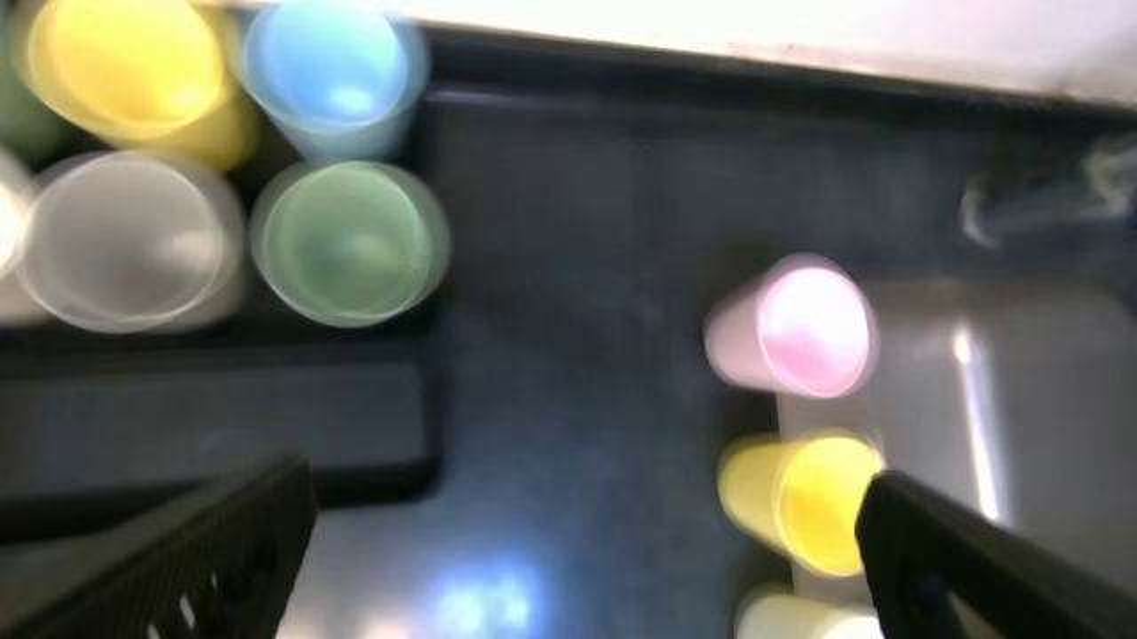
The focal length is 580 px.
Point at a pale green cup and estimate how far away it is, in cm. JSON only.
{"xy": [347, 240], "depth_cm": 32.3}
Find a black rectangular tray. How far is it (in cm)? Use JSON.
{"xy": [212, 409], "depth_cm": 32.4}
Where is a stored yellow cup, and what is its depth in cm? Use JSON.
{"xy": [132, 64], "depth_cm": 28.3}
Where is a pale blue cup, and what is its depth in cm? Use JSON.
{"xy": [329, 71], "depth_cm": 31.4}
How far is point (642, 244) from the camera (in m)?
0.42
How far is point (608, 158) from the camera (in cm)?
42.2
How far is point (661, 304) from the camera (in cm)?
41.3
